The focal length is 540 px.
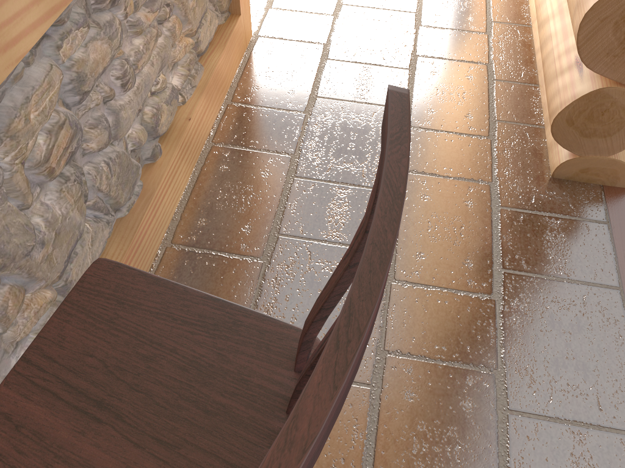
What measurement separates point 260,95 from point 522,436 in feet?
5.78

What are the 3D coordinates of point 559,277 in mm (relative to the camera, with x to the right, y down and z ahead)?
(879, 155, 1922)

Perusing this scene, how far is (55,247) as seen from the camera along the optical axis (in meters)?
1.37

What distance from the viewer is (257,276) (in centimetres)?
190

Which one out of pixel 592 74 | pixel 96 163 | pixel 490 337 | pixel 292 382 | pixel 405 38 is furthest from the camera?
pixel 405 38

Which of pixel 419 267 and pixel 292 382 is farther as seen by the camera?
pixel 419 267

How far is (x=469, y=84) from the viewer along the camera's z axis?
2.58m

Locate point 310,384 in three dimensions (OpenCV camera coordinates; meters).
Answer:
(0.00, 0.08, 0.29)

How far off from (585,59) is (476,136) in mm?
618

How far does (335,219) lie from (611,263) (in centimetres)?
101

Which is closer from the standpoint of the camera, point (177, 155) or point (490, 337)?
point (490, 337)

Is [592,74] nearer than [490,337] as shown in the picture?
No

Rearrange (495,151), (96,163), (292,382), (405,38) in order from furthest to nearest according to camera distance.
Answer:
(405,38), (495,151), (96,163), (292,382)

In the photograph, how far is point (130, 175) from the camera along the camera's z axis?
5.67ft

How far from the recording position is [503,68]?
267 centimetres

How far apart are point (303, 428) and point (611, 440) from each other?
1644mm

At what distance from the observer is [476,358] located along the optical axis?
173cm

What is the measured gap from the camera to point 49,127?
1.31 m

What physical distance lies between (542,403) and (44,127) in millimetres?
1585

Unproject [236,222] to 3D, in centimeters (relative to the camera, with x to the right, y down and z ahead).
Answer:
(-29, -4, 204)

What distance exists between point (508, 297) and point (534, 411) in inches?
15.5

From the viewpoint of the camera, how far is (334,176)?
2.20 meters

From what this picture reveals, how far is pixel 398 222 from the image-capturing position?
0.36m
